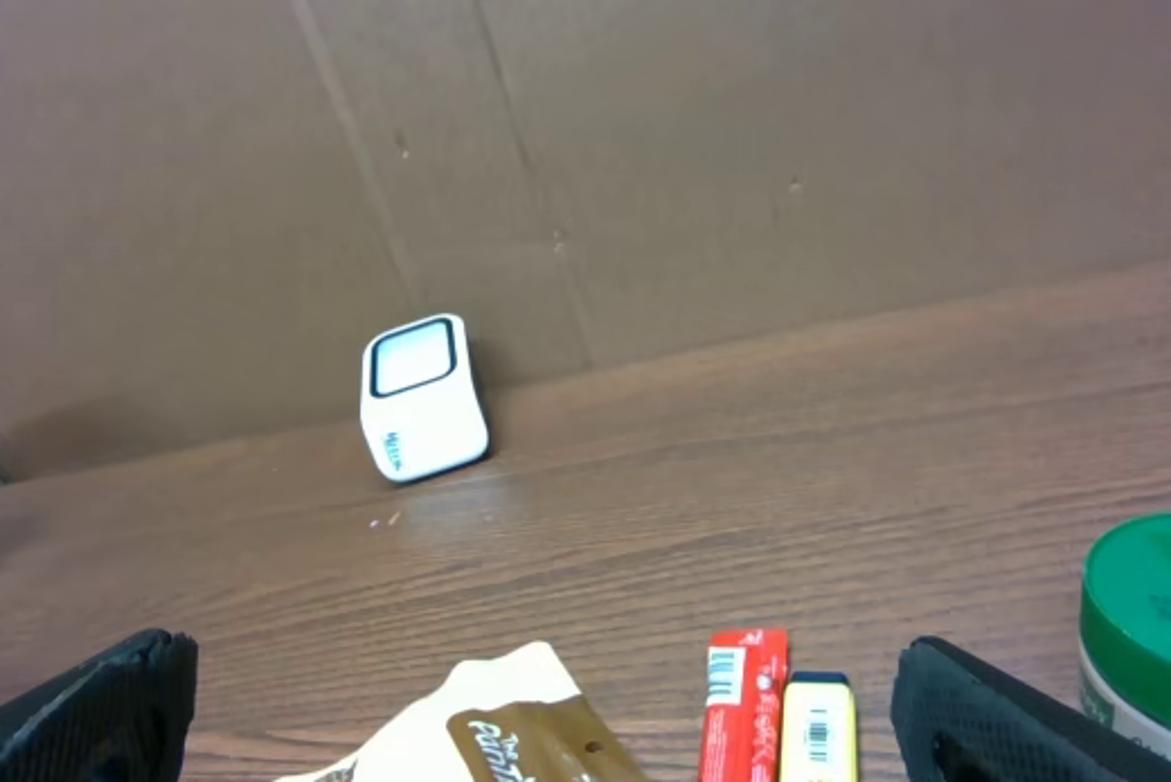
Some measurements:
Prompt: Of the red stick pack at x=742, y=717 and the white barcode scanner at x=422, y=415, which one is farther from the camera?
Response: white barcode scanner

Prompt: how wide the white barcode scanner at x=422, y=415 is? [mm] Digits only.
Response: 87

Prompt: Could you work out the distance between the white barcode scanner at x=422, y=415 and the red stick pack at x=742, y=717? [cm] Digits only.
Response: 32.8

